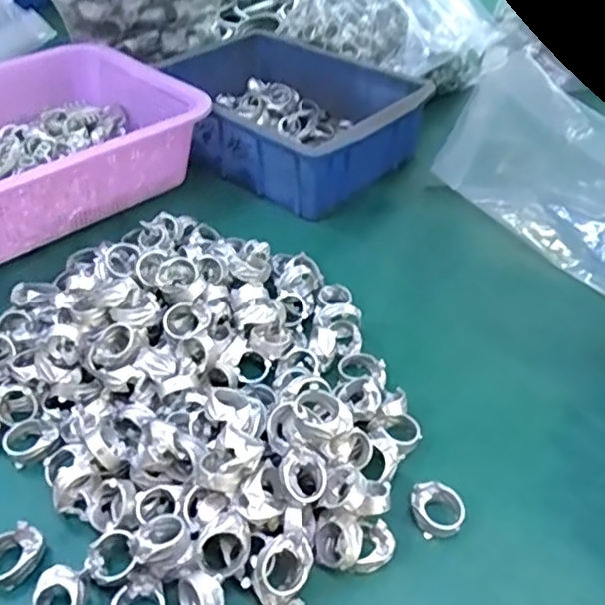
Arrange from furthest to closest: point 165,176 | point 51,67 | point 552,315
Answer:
point 51,67 > point 165,176 > point 552,315

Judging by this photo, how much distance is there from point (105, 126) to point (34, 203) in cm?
10.2

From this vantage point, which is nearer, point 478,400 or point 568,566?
point 568,566

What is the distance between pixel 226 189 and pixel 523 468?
36.9cm

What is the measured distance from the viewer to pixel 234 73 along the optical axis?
69.1 centimetres

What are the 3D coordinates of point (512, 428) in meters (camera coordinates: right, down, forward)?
(0.128, 0.077, 0.382)

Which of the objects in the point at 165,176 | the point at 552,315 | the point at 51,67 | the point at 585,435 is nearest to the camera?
the point at 585,435

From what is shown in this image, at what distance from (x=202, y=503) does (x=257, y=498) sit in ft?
0.123

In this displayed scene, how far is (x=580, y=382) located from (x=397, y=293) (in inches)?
5.55

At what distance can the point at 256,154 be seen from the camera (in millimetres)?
549

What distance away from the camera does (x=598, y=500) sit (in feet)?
1.119

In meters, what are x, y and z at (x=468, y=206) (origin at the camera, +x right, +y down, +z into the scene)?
(0.150, -0.087, 0.567)

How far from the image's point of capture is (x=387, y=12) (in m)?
0.695

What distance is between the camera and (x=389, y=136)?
1.873 ft

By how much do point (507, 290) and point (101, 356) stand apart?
0.301m

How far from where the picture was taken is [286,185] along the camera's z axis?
1.770 feet

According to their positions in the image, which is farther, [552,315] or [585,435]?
[552,315]

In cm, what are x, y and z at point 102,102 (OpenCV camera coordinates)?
(-19.9, -19.9, 62.6)

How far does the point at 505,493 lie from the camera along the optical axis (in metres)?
0.346

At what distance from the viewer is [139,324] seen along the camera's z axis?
38.9 cm

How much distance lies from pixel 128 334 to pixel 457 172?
33.9cm

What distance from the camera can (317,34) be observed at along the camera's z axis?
664 mm

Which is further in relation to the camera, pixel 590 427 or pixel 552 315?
pixel 552 315
